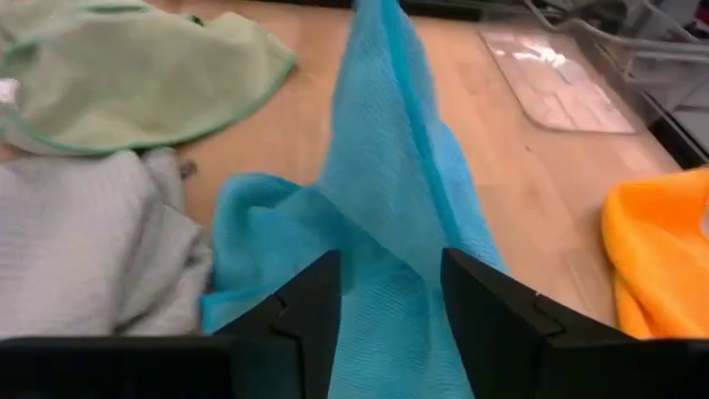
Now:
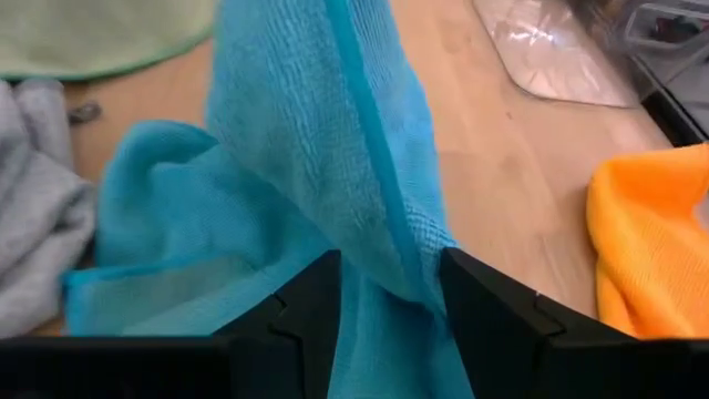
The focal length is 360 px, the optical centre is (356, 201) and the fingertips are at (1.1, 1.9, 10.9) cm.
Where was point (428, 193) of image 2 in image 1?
[473, 218]
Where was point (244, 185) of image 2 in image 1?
[319, 221]
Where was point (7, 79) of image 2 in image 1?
[133, 148]
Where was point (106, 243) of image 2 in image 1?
[224, 272]
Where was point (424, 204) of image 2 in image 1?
[472, 228]
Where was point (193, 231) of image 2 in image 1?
[284, 259]
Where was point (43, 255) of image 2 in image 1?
[184, 283]
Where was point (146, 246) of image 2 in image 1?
[252, 274]
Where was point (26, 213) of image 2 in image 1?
[168, 252]
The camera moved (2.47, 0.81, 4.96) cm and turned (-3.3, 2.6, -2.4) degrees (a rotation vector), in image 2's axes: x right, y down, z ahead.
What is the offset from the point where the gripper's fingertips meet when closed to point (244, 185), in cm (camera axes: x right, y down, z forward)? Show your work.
In image 1: (319, 221)
Lens distortion: small
With the camera's turn undone = (319, 221) rotated by (3.3, -2.6, 2.4) degrees = (302, 198)
Disparity in x = 302 − 244 = 58 px
Pixels from centre = 302 − 356 = -54 px
Depth = (focal length × move right − pixels from centre × move ahead) ÷ disparity = (360 × 2.47 − (-54) × 4.96) ÷ 58 = (889.2 − (-267.84)) ÷ 58 = 1157.04 ÷ 58 = 19.9 cm
Right of the camera = (x − centre x) × depth ÷ focal length = (244 − 356) × 19.9 ÷ 360 = -6.2 cm
Down from the camera = (y − centre y) × depth ÷ focal length = (185 − 201) × 19.9 ÷ 360 = -0.9 cm
From the fingertips = (right, down, depth) − fingertips = (-6.2, -0.9, 19.9) − (1.1, 1.9, 10.9) = (-7.3, -2.8, 9.0) cm
Between the fingers? no
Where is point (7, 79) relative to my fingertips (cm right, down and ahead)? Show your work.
In image 1: (133, 148)
Lens distortion: small
With the camera's turn undone = (133, 148) rotated by (3.3, -2.6, 2.4) degrees = (110, 115)
Disparity in x = 110 − 7 = 103 px
Pixels from centre = 110 − 356 = -246 px
Depth = (focal length × move right − pixels from centre × move ahead) ÷ disparity = (360 × 2.47 − (-246) × 4.96) ÷ 103 = (889.2 − (-1220.16)) ÷ 103 = 2109.36 ÷ 103 = 20.5 cm
Right of the camera ≈ -20.1 cm
Down from the camera ≈ -7.0 cm
From the fingertips = (right, down, depth) − fingertips = (-20.1, -7.0, 20.5) − (1.1, 1.9, 10.9) = (-21.2, -8.9, 9.6) cm
Between the fingers? no
